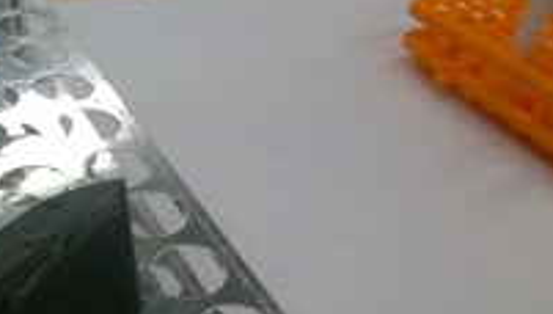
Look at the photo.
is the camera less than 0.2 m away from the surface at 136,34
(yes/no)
No

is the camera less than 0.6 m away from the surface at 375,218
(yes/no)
Yes

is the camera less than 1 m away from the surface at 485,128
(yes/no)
Yes

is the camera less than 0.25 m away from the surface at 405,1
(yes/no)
No

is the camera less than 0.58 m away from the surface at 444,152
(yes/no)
Yes

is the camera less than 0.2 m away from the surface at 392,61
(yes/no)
No

